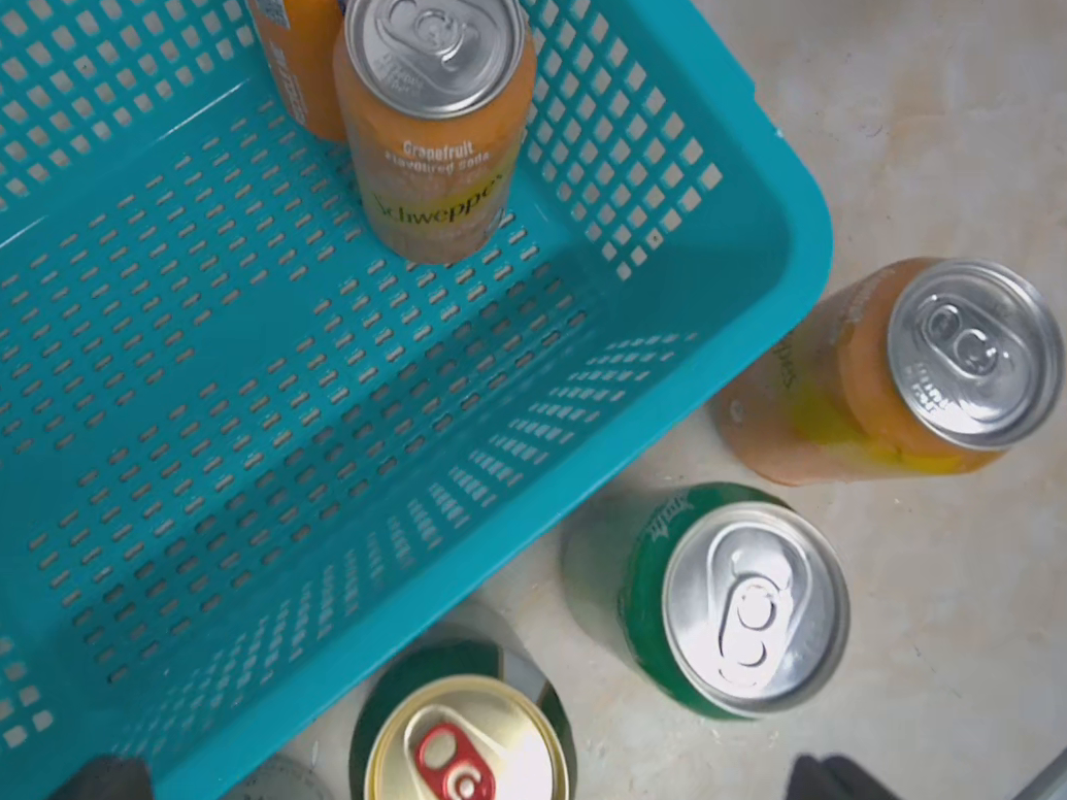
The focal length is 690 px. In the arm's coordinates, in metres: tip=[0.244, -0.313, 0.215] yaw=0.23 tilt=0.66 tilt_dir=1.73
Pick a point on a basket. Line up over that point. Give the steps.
Basket: at (817, 231)
Where the gripper would land: (429, 646)
Error right in the image: about 0.119 m
Error up in the image: about 0.115 m
Image right, in the arm's axes = (cos(yaw), sin(yaw)) = (cos(0.23), sin(0.23)) = (0.974, 0.228)
Image up, in the arm's axes = (-sin(yaw), cos(yaw)) = (-0.228, 0.974)
Move = error right * image right + error up * image up = 0.119 * (0.974, 0.228) + 0.115 * (-0.228, 0.974) = (0.090, 0.139) m
Goal = tip + move = (0.244, -0.313) + (0.090, 0.139) = (0.334, -0.174) m
Length of the move = sqrt(0.090^2 + 0.139^2) = 0.166 m
Lined up before the move (within 0.02 m)? 0.166 >= 0.02, so no
